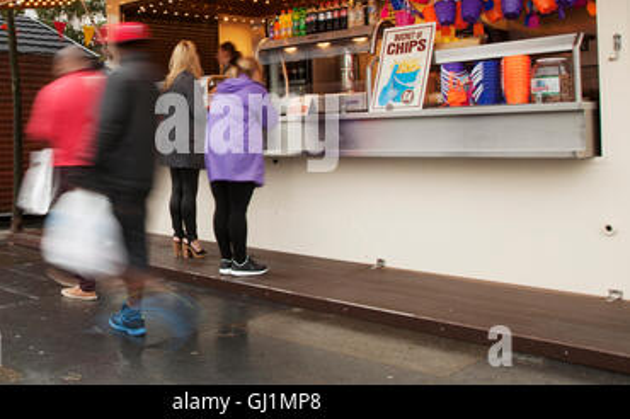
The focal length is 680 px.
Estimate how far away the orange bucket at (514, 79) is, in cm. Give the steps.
Opposite edges: (515, 55), (515, 104)
Actual size ≈ 39.8 cm
Size in the image = 104 - 55 = 49 px
Depth = focal length · actual size / size in the image = 680 · 39.8 / 49 = 552.3 cm
